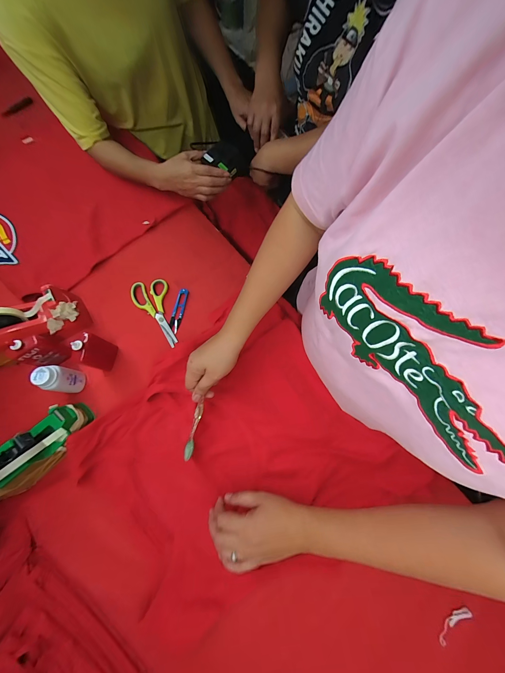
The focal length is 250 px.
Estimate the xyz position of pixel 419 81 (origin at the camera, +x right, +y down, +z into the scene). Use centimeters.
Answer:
(10.0, -15.3, 15.2)

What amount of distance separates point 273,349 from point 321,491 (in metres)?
0.28

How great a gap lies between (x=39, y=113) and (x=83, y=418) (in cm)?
87.6

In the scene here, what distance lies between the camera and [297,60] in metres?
0.51

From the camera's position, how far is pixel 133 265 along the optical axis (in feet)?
1.89

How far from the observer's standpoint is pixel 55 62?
52.4 cm

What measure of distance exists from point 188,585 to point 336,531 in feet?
0.91

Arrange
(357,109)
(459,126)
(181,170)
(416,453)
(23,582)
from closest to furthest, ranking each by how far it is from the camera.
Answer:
(459,126)
(357,109)
(416,453)
(23,582)
(181,170)

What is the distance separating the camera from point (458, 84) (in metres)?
0.14

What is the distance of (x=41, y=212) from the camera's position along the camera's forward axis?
67.7 centimetres

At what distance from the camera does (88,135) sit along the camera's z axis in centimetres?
59.6

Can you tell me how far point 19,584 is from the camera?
0.39m

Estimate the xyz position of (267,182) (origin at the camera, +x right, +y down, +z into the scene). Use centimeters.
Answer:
(3.6, -36.9, 60.8)

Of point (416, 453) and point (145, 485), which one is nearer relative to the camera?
point (416, 453)

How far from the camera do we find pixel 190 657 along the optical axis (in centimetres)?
38.4

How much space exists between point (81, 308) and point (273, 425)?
1.586 feet

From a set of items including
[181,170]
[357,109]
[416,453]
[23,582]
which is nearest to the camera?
[357,109]

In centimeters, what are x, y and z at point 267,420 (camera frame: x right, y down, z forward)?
(3.0, 16.6, 50.1)

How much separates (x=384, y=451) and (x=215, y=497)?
31.9 centimetres

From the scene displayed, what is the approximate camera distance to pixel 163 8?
43.8cm

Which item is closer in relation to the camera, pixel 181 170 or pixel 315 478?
pixel 315 478

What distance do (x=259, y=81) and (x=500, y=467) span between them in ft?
2.56
